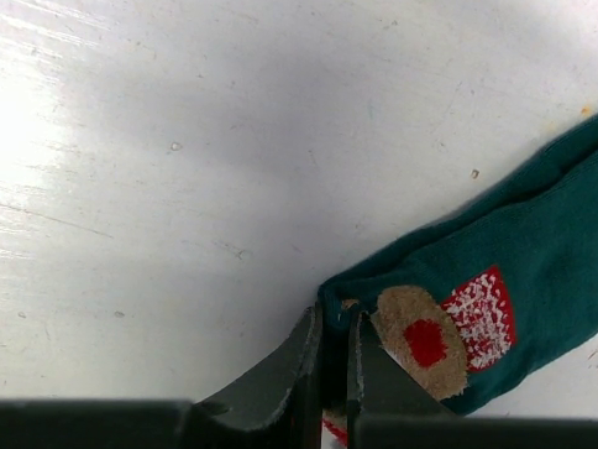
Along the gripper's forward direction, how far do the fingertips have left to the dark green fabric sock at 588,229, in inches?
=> 1.5 in
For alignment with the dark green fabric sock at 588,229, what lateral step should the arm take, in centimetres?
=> 8.7 cm right
